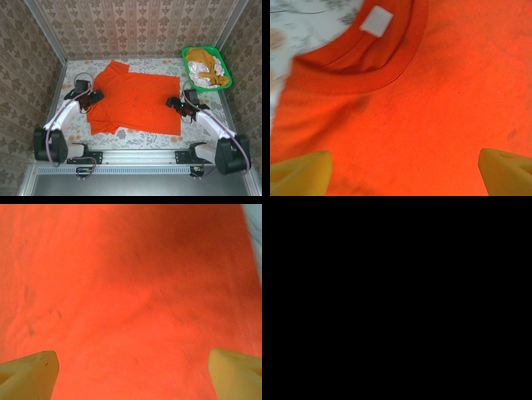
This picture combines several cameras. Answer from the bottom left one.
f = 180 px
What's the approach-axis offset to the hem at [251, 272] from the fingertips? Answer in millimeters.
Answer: 49 mm
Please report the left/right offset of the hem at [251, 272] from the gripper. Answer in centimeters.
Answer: 8.4 cm right
